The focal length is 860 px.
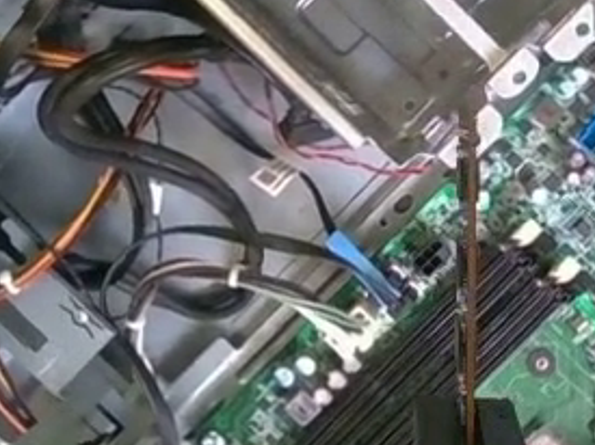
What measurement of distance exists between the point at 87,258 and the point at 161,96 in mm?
72

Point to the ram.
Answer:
(468, 284)

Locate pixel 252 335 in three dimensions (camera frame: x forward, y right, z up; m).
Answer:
(0.369, -0.018, -0.047)

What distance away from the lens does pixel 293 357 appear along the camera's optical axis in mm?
358

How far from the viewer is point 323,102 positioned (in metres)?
0.21

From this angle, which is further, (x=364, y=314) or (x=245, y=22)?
(x=364, y=314)

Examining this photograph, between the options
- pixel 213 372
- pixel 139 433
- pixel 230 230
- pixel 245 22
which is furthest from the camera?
pixel 213 372

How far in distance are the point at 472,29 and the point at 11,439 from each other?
0.20m

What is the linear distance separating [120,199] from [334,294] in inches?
3.71

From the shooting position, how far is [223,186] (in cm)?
32.7

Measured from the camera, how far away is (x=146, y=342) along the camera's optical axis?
38.0 centimetres

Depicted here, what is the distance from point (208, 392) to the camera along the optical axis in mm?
373

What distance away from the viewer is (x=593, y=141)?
0.32 meters

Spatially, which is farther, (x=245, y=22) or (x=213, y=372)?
(x=213, y=372)

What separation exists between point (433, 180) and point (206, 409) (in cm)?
13.6

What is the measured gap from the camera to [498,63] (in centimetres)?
19.8

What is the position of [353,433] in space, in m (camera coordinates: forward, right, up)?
(0.353, 0.024, -0.085)

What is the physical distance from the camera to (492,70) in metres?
0.20
